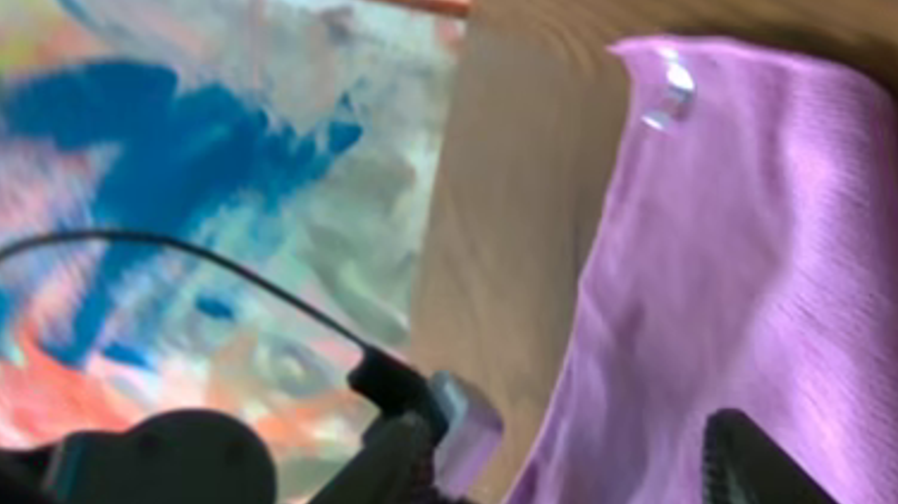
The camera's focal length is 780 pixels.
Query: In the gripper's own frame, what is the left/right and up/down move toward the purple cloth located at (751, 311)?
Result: right 61 mm, down 68 mm
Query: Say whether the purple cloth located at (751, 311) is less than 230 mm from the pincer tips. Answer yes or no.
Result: yes
